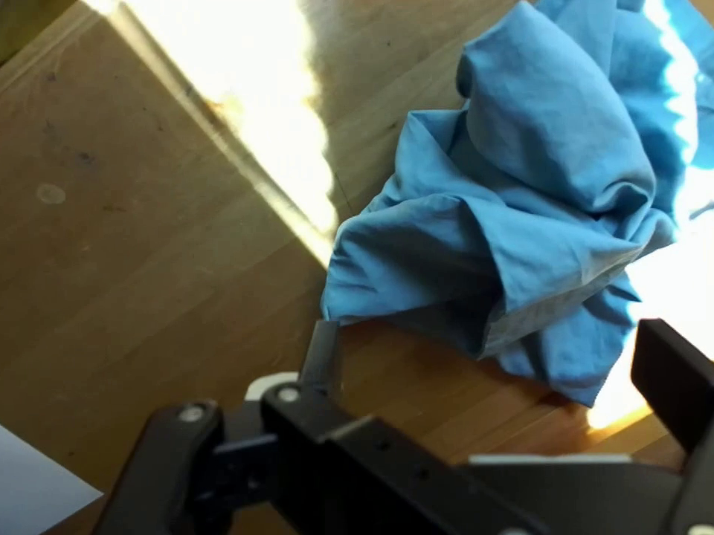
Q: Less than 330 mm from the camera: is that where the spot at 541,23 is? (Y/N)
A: Y
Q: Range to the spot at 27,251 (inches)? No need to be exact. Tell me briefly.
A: The camera sees the spot at 27,251 at a depth of 16 in.
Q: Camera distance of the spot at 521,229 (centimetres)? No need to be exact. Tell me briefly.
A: The distance between the lens and the spot at 521,229 is 28 cm.
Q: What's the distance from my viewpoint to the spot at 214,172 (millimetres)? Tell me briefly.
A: The spot at 214,172 has a depth from the camera of 378 mm.
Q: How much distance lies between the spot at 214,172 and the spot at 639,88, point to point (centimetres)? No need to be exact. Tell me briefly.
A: As the crow flies, the spot at 214,172 to the spot at 639,88 is 28 cm.
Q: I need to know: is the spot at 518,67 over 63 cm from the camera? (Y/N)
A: N
